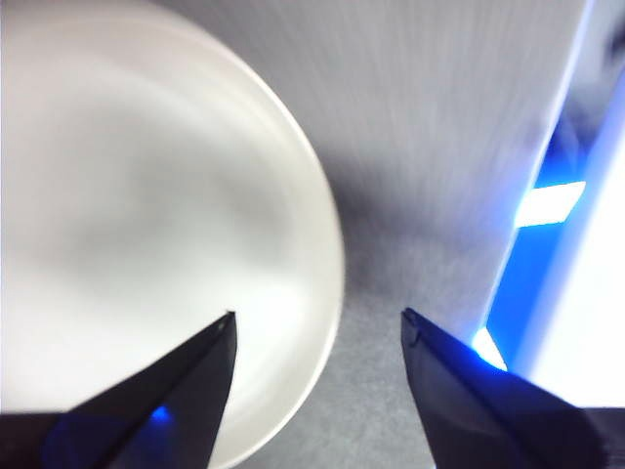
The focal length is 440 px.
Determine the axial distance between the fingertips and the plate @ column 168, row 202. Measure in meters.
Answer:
0.096
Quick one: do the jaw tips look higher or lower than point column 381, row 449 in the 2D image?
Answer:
higher
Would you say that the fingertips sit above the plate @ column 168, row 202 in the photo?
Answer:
no
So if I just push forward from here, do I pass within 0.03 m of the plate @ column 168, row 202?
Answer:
no
